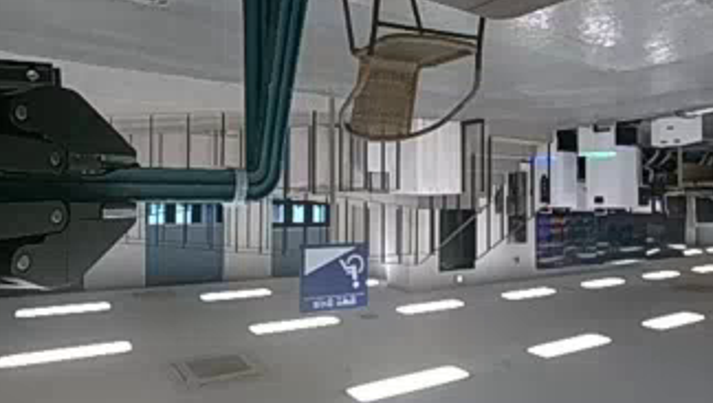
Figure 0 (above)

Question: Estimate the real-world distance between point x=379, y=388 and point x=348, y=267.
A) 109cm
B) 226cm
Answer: A

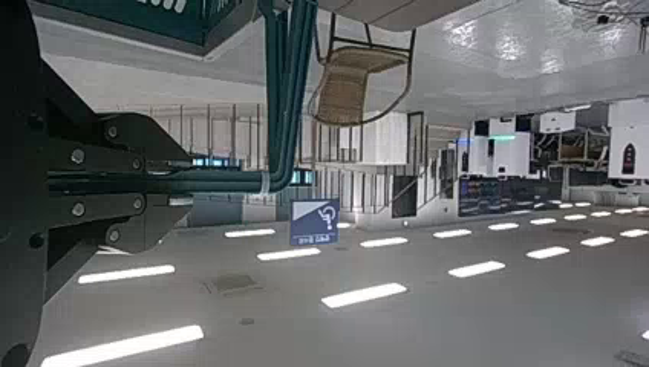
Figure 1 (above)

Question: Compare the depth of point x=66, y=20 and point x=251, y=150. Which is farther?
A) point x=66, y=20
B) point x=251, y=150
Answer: B

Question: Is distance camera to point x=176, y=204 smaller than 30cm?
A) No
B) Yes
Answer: B

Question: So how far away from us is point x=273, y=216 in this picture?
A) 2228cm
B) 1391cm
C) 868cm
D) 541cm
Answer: C

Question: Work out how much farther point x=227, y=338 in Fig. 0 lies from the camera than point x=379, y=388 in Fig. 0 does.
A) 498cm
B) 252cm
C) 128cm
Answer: C

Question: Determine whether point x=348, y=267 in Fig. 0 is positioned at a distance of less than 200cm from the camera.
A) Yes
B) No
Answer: B

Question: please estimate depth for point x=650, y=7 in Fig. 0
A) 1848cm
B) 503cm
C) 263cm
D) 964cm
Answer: C

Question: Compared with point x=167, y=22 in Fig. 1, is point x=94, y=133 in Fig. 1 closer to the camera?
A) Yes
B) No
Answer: A

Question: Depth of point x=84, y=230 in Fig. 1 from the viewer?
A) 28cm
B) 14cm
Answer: B

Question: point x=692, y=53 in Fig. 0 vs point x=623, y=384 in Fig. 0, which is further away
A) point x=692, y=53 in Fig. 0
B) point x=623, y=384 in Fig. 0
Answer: B

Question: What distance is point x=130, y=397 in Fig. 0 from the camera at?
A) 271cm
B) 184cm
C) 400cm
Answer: C

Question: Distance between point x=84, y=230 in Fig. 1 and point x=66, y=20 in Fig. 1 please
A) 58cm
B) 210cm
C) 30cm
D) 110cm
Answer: C

